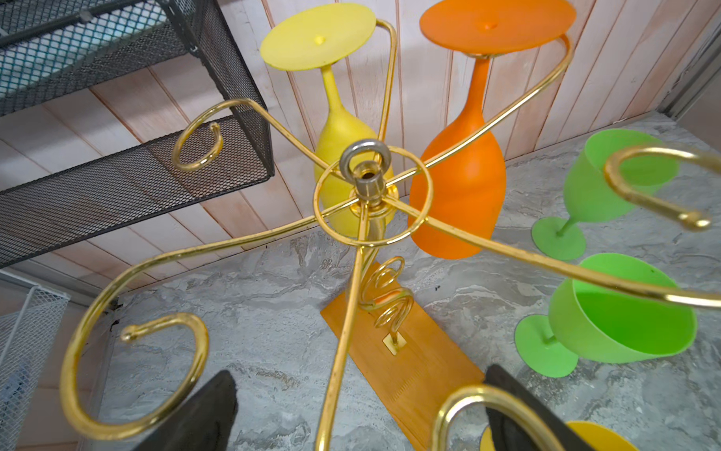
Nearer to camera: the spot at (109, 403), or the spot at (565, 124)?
the spot at (109, 403)
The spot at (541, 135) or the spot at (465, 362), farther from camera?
the spot at (541, 135)
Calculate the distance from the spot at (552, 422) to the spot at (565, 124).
~0.591 meters
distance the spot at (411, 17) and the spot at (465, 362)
~0.399 meters
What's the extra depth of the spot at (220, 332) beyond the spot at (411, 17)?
~0.119 meters
